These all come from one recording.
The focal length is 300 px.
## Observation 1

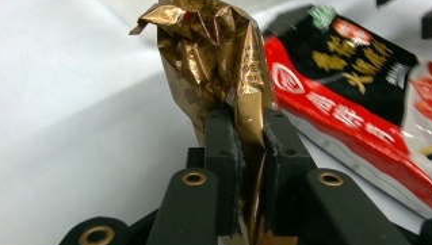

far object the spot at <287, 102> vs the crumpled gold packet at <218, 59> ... the spot at <287, 102>
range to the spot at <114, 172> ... 6.3 in
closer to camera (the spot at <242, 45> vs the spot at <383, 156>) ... the spot at <242, 45>
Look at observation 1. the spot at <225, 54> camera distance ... 4.1 in
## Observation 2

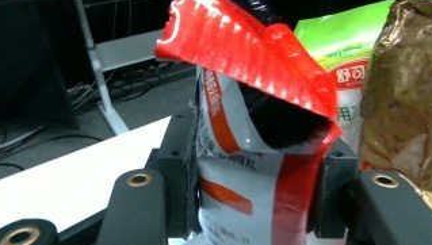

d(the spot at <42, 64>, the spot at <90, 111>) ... 21.2 in
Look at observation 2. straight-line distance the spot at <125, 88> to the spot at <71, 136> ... 18.6 in
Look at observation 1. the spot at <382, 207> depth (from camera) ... 6.9 in
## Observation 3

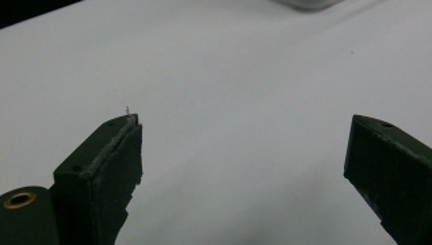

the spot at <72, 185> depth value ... 2.6 in
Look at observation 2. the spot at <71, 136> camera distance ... 59.4 in
